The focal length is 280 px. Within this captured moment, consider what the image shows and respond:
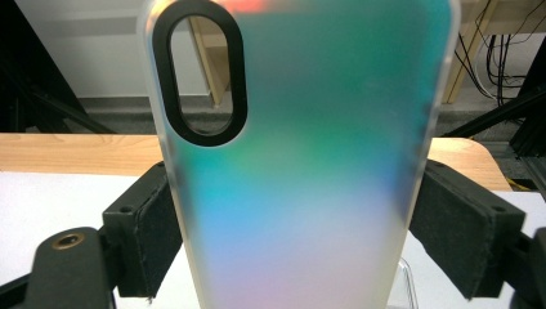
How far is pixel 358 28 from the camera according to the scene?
0.053m

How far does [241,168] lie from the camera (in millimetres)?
65

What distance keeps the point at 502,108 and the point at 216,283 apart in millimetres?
1213

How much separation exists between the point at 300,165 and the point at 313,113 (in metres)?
0.013

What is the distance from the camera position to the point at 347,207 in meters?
0.073

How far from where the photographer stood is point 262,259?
8.0 centimetres

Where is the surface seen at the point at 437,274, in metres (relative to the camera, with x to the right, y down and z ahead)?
(0.127, 0.094, 0.214)

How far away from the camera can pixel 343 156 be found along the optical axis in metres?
0.066

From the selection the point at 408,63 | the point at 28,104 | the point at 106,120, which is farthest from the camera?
the point at 106,120

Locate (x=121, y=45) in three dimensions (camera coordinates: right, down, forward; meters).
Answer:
(-0.706, -0.507, 1.301)

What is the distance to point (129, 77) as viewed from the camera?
1.427 meters

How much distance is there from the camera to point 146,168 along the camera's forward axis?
0.365 metres

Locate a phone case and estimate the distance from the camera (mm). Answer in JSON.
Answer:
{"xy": [303, 160], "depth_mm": 65}

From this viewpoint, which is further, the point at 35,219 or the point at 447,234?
the point at 35,219

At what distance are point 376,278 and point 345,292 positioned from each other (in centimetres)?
1.1

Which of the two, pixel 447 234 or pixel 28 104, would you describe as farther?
pixel 28 104

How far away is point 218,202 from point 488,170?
1.138ft

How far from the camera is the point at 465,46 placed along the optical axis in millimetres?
1115
